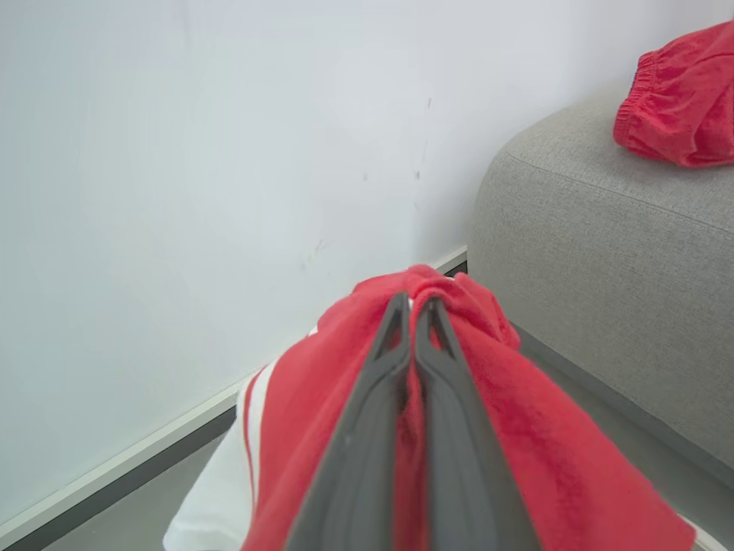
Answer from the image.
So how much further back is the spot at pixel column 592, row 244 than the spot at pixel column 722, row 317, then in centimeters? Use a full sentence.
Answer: How much farther the spot at pixel column 592, row 244 is than the spot at pixel column 722, row 317 from the camera: 8.0cm.
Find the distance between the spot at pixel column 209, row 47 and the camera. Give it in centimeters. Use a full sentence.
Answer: Looking through the camera, the spot at pixel column 209, row 47 is about 35.6cm away.
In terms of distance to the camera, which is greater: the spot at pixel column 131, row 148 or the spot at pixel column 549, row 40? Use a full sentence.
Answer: Out of the spot at pixel column 131, row 148 and the spot at pixel column 549, row 40, the one further from the camera is the spot at pixel column 549, row 40.
